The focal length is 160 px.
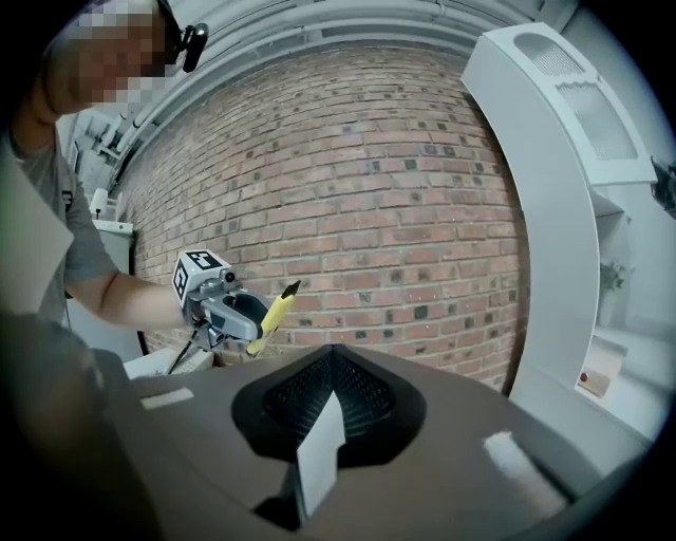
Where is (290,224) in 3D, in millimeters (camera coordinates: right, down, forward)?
(-152, -142, 492)

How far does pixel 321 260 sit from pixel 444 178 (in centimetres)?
48.2

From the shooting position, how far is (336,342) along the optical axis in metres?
0.481

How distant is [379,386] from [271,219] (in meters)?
0.548

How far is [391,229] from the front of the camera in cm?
45.2

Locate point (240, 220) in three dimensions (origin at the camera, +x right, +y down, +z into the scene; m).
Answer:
(-0.359, -0.178, 0.520)

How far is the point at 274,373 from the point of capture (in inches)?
2.50

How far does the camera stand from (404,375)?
64 millimetres

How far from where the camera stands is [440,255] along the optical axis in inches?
17.02

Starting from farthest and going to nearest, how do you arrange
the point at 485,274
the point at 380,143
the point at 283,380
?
the point at 380,143, the point at 485,274, the point at 283,380

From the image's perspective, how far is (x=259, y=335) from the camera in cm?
18.1

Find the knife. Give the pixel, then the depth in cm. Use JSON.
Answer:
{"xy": [271, 314], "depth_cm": 17.9}

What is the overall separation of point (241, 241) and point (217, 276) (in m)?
0.346

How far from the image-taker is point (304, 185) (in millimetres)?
484

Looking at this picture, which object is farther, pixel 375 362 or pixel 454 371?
pixel 454 371

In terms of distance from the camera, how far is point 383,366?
0.075 metres

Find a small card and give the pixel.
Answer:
(594, 379)

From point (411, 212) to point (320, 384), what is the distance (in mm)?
487

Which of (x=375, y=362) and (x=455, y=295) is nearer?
(x=375, y=362)

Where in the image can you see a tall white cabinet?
[560, 190]
